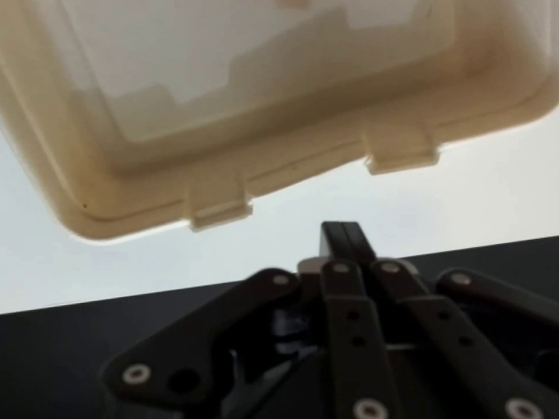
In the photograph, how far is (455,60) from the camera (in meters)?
0.20

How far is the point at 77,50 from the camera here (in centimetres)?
18.9

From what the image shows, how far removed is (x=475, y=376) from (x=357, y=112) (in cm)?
15.3

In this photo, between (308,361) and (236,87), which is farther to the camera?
(236,87)

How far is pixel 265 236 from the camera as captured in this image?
242mm

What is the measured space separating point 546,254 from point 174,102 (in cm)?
22.8

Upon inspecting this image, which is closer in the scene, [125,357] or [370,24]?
[125,357]

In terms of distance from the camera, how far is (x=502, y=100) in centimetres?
19.8

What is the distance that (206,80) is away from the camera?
20.0cm

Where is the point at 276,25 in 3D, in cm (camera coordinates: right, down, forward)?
(-0.1, -8.3, 19.3)

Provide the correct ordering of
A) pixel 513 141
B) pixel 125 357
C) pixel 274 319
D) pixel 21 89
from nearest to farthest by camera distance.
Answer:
pixel 125 357
pixel 274 319
pixel 21 89
pixel 513 141

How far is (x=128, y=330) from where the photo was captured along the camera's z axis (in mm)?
263

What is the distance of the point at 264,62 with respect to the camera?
0.20 meters

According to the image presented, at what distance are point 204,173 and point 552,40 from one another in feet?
0.53

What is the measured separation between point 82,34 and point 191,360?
0.534ft

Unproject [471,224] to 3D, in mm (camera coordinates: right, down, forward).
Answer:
(109, 9, 247)

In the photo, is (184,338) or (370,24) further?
(370,24)

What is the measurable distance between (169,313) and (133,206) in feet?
0.28

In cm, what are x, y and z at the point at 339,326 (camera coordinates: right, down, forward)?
(1.3, 2.6, 9.4)

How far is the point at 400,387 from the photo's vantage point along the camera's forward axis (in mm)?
85

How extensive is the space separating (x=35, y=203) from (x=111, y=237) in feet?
0.20

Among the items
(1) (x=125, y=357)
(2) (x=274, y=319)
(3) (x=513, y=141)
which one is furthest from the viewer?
(3) (x=513, y=141)

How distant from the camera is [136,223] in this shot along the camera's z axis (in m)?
0.20
